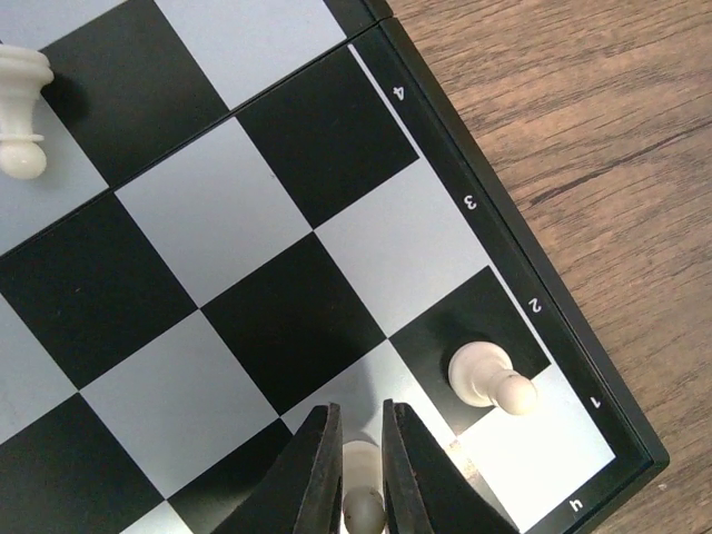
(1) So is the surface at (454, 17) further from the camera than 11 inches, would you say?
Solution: no
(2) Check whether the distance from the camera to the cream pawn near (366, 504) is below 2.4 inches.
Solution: no
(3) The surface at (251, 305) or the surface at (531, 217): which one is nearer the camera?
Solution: the surface at (251, 305)
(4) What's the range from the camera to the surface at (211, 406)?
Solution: about 4.0 inches
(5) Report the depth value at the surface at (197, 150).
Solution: about 3.9 inches
